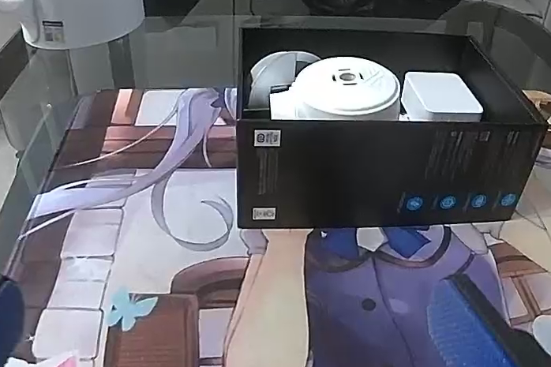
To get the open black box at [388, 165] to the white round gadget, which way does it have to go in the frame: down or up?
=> up
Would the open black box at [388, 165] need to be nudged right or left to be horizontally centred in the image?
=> left
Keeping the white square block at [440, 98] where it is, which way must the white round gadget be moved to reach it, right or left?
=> right
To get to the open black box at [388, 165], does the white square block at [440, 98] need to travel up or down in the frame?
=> down
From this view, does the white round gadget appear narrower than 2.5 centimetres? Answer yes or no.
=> no
